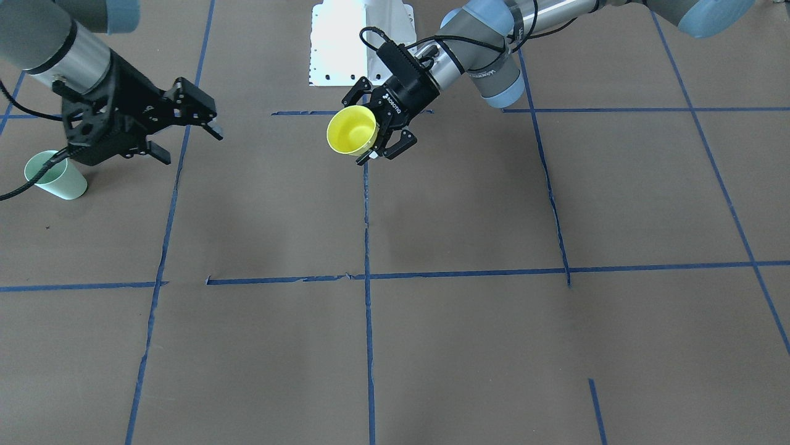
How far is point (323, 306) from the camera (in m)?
0.807
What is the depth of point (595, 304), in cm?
83.2
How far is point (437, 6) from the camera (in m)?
1.138
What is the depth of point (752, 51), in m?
1.134
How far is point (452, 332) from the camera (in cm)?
79.8
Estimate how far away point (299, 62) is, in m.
1.046
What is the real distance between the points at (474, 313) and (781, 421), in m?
0.565
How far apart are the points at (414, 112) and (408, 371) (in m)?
0.449
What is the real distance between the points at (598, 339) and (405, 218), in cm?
43.8
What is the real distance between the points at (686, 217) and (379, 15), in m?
0.802
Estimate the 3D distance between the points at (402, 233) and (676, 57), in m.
0.888
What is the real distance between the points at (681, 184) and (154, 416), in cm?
115.7
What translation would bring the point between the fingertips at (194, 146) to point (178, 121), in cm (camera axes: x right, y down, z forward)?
1.3, -2.0, -7.3
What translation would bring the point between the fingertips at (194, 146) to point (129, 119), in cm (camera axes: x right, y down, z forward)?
-1.9, -1.0, -12.3
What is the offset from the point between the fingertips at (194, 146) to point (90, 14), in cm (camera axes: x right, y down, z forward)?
-7.3, -14.0, -11.3
